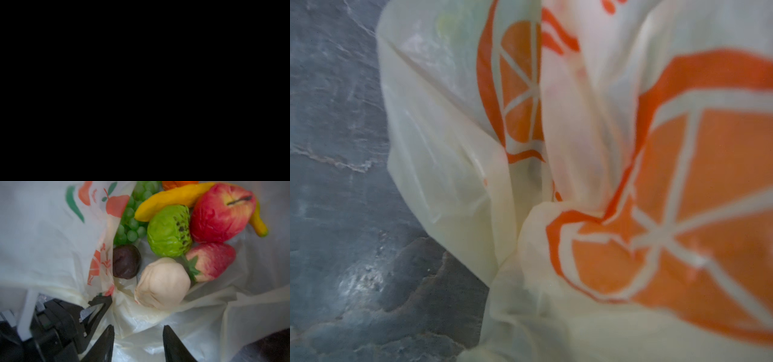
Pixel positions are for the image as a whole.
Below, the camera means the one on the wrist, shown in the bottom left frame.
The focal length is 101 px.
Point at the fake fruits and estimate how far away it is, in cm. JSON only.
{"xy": [169, 232], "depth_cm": 13.3}
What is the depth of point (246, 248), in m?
0.161
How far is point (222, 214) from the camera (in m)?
0.119
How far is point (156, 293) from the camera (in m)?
0.130
